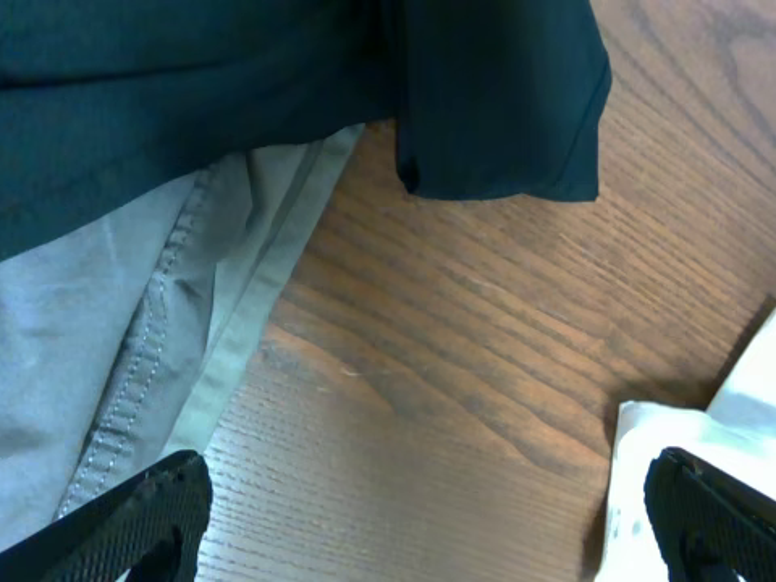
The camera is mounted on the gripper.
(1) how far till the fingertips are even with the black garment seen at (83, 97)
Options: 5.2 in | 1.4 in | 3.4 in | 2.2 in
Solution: 3.4 in
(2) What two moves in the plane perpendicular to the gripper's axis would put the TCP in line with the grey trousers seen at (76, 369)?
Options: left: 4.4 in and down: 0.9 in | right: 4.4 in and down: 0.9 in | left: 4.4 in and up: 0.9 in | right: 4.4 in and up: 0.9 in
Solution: left: 4.4 in and down: 0.9 in
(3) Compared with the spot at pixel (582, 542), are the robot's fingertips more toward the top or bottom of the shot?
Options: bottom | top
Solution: top
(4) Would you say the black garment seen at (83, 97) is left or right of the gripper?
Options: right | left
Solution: left
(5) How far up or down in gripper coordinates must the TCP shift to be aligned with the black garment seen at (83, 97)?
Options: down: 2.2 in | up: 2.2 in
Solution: up: 2.2 in
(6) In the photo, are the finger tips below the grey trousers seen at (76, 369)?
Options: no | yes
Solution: yes
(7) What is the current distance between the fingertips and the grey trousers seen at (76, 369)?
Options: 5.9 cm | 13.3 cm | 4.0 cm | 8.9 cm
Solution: 13.3 cm
